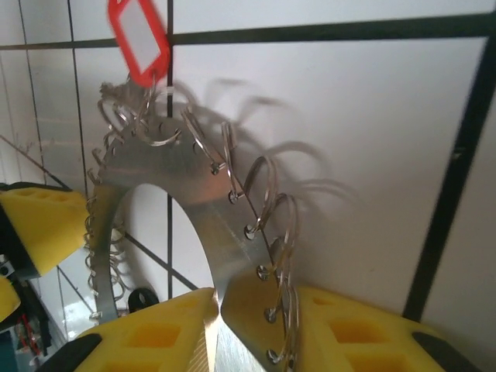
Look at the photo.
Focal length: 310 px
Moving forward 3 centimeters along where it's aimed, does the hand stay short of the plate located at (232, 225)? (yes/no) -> no
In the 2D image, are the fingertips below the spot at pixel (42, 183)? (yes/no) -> yes
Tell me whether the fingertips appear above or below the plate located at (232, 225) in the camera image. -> below
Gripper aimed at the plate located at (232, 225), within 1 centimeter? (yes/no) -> no
